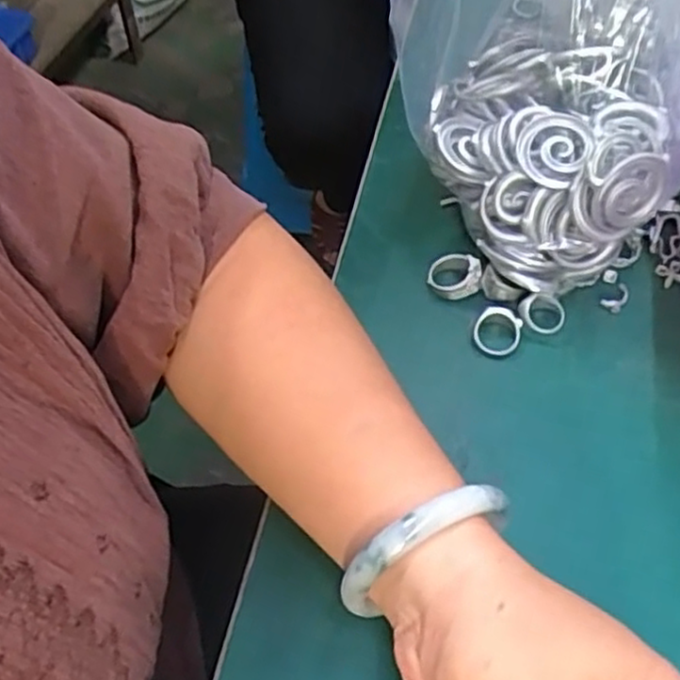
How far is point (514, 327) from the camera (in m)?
0.36
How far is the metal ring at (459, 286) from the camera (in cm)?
38.2
